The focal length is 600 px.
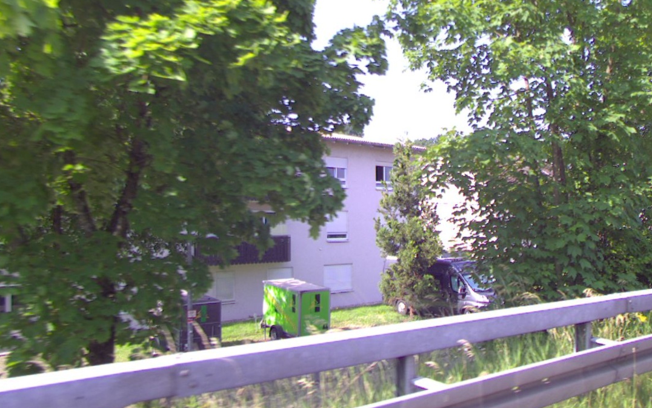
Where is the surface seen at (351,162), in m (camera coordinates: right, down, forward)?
(1.39, -2.15, 32.06)

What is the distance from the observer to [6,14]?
10.6 ft

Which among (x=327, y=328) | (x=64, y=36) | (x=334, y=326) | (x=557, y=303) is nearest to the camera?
(x=64, y=36)

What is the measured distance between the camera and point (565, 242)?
7.51 m

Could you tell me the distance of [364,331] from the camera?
2293 cm

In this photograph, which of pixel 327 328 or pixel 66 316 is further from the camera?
pixel 327 328

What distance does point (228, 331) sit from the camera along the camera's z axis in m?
23.2

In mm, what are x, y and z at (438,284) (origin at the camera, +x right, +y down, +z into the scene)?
(4520, 3113, 23821)

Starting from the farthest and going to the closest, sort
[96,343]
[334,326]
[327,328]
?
[334,326]
[96,343]
[327,328]

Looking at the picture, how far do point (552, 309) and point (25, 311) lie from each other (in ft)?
19.8

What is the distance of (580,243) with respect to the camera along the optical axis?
778cm

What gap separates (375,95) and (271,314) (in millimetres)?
16404

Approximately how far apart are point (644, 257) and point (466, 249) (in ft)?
8.97

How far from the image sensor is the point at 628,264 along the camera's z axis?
8.42 meters

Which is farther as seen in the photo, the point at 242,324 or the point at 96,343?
the point at 242,324

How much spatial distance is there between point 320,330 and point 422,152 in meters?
12.4

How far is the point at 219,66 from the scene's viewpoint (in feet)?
15.2

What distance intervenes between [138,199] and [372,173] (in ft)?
93.0

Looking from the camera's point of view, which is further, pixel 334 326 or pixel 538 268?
pixel 334 326

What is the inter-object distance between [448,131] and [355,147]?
22648 mm

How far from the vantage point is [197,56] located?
386 centimetres

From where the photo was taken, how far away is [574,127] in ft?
26.1

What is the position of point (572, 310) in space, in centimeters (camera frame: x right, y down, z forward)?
(382, 158, 907)
